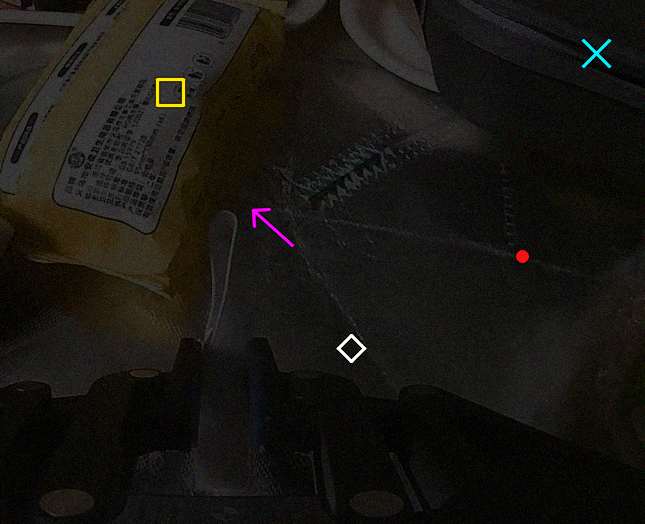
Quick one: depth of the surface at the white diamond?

~7.1 in.

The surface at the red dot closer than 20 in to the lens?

Yes.

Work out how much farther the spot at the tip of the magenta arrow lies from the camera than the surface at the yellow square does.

~1.5 in.

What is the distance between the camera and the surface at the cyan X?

~6.4 in.

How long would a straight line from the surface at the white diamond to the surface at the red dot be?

~3.4 in.

